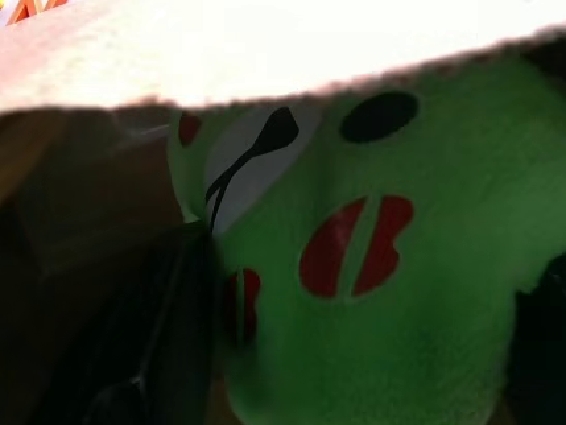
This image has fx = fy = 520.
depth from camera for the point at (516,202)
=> 0.071 meters.
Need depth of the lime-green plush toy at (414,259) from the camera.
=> 0.075 meters.
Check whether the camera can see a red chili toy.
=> Nope.
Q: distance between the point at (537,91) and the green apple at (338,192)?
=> No green apple visible.
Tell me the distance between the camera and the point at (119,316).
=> 0.070 meters.
